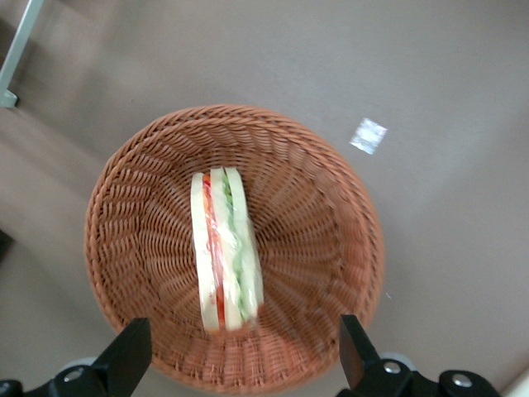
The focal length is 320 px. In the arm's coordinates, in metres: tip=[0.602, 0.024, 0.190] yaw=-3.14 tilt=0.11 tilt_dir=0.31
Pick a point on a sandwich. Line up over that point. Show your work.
Sandwich: pixel (228, 268)
Where the gripper would land: (271, 219)
Offset right in the picture ≈ -0.026 m
Offset up in the picture ≈ -0.016 m
Picture right, in the arm's axes = (cos(yaw), sin(yaw)) = (cos(-3.14), sin(-3.14)) = (-1.000, -0.002)
Picture up, in the arm's axes = (-sin(yaw), cos(yaw)) = (0.002, -1.000)
Move = offset right * picture right + offset up * picture up = -0.026 * (-1.000, -0.002) + (-0.016) * (0.002, -1.000) = (0.026, 0.016) m
Target = tip + move = (0.602, 0.024) + (0.026, 0.016) = (0.628, 0.040) m
Length of the move = sqrt(0.026^2 + 0.016^2) = 0.031 m
Already lined up (within 0.02 m)? 0.031 >= 0.02, so no
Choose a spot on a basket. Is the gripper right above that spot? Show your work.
Basket: pixel (320, 247)
Where the gripper would land: (271, 219)
Offset right in the picture ≈ 0.051 m
Offset up in the picture ≈ -0.029 m
Picture right, in the arm's axes = (cos(yaw), sin(yaw)) = (cos(-3.14), sin(-3.14)) = (-1.000, -0.002)
Picture up, in the arm's axes = (-sin(yaw), cos(yaw)) = (0.002, -1.000)
Move = offset right * picture right + offset up * picture up = 0.051 * (-1.000, -0.002) + (-0.029) * (0.002, -1.000) = (-0.051, 0.029) m
Target = tip + move = (0.602, 0.024) + (-0.051, 0.029) = (0.551, 0.053) m
Length of the move = sqrt((-0.051)^2 + 0.029^2) = 0.059 m
Lined up (within 0.02 m)? 0.059 >= 0.02, so no
